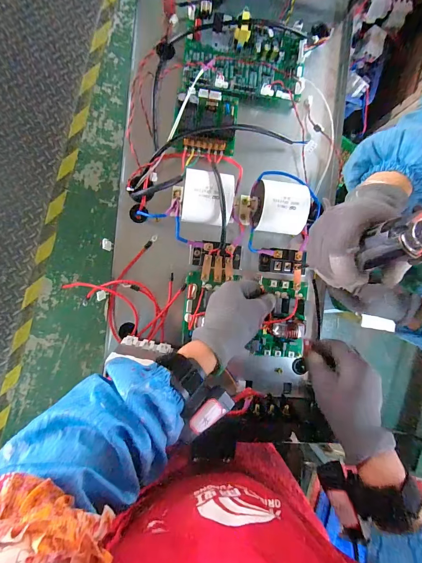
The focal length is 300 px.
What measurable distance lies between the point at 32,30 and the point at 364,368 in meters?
1.510

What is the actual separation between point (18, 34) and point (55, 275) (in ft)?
2.899

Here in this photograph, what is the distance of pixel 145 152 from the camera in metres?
0.498

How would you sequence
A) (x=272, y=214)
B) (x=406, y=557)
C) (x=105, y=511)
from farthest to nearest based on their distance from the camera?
(x=272, y=214)
(x=406, y=557)
(x=105, y=511)

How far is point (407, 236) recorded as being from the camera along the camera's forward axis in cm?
22.6

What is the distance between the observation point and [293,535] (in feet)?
0.610

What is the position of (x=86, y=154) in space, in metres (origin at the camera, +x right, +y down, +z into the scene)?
(-0.468, -0.479, 1.119)

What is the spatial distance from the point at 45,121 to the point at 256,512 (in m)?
1.327

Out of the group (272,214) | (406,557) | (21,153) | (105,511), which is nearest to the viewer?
(105,511)

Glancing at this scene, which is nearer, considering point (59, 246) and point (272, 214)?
point (272, 214)

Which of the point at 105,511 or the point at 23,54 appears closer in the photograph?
the point at 105,511

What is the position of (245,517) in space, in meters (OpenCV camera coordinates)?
(0.023, 0.159, 0.200)

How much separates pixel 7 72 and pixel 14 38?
0.424 feet

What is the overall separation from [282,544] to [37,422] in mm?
211

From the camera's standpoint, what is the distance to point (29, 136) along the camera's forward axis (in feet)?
3.549

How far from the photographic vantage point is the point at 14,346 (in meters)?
1.088

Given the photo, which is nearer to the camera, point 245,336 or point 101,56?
point 245,336

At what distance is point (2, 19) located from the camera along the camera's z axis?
107.4 centimetres

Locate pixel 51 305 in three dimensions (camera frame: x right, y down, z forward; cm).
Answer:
(-59.1, 8.8, 109.8)

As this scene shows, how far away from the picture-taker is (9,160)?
1075 millimetres

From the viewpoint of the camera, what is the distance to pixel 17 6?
107.7 cm

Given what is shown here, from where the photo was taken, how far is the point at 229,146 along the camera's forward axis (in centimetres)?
47.9

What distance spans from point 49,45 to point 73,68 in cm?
12.0
